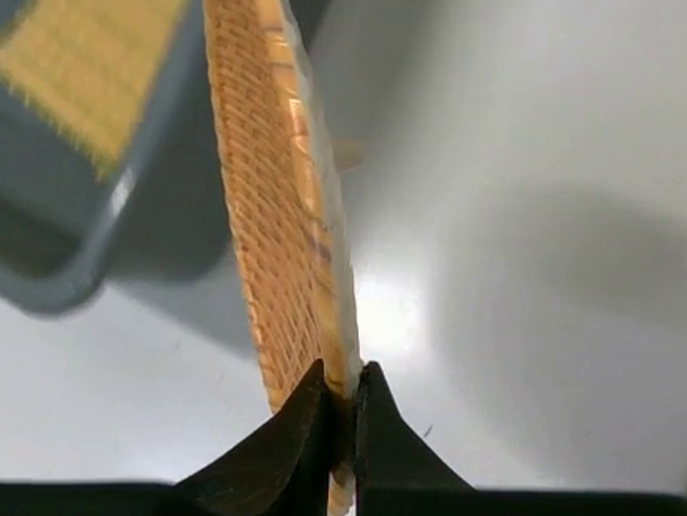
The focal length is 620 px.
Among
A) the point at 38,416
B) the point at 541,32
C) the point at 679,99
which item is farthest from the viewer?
the point at 38,416

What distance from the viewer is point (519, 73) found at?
42.8 centimetres

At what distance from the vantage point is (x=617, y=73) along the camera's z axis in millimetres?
405

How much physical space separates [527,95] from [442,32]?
82mm

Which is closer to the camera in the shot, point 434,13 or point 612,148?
point 612,148

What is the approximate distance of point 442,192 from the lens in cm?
43.1

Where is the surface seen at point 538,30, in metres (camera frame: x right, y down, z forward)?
(0.135, -0.157, 0.430)

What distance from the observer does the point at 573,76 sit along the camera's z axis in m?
0.415

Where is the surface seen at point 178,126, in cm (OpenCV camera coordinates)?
(-8.9, -7.0, 34.1)

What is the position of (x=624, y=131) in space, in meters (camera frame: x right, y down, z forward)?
(0.183, -0.082, 0.396)

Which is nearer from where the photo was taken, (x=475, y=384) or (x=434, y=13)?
(x=475, y=384)

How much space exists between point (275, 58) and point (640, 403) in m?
0.325

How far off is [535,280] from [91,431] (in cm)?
36.4

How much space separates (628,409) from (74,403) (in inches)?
16.54

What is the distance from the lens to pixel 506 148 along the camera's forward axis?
0.420 meters

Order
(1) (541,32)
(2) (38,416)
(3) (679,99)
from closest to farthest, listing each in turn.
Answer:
(3) (679,99) → (1) (541,32) → (2) (38,416)

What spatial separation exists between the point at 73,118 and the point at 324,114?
0.728 ft

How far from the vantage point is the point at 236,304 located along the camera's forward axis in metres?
0.469

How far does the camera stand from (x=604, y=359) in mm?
372

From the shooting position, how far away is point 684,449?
0.346m

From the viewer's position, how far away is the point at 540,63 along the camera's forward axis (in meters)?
0.425

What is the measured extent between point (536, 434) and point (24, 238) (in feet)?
1.329

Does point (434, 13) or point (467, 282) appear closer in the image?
point (467, 282)
